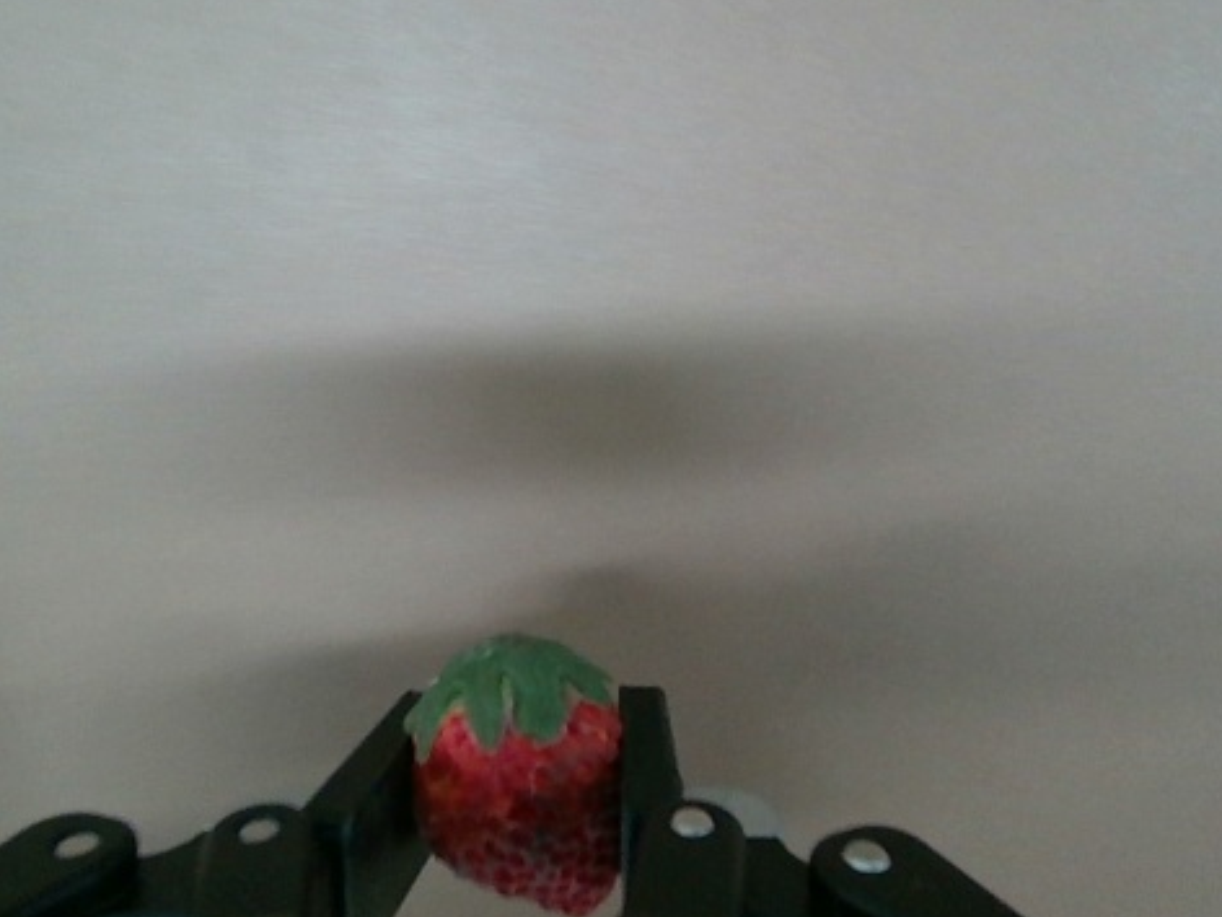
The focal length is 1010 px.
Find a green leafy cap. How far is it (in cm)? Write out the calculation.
Pixel: (521, 685)
Endpoints: (417, 703), (607, 678)
Size in the image = sqrt((607 - 417)^2 + (703 - 678)^2) = 192 px
True size ≈ 2.8 cm
Depth = focal length * true size / size in the image = 1010 * 2.8 / 192 = 14.7 cm
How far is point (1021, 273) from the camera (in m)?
0.210
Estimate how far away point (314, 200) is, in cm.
19.9
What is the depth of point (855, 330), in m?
0.209
